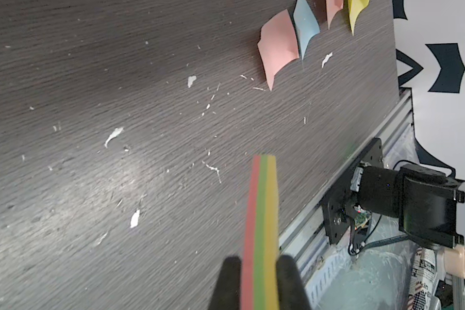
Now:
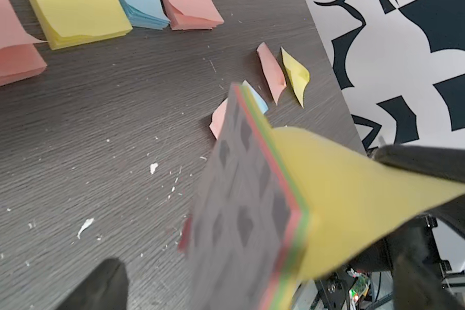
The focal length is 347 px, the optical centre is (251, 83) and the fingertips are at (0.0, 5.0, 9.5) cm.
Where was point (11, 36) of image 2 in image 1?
out of view
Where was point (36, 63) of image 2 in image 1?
out of view
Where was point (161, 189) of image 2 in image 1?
[196, 104]
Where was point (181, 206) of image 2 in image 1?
[213, 125]
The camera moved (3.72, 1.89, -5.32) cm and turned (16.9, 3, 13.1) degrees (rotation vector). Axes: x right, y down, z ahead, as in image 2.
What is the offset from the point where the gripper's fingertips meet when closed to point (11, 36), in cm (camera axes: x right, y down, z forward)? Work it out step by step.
In image 1: out of view, so can't triangulate
Depth by eye ≈ 24.7 cm
Right of the camera ≈ -17.2 cm
Down from the camera ≈ -3.1 cm
From the fingertips = (right, down, depth) - fingertips = (-17.2, -3.1, 24.7) - (0.0, 5.0, 9.5) = (-17.2, -8.1, 15.2) cm
Between the fingers? no
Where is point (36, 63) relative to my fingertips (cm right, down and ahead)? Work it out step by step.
In image 1: out of view, so can't triangulate
Depth by eye ≈ 25.0 cm
Right of the camera ≈ -15.6 cm
Down from the camera ≈ -1.3 cm
From the fingertips = (right, down, depth) - fingertips = (-15.6, -1.3, 25.0) - (0.0, 5.0, 9.5) = (-15.6, -6.3, 15.5) cm
Between the fingers? no
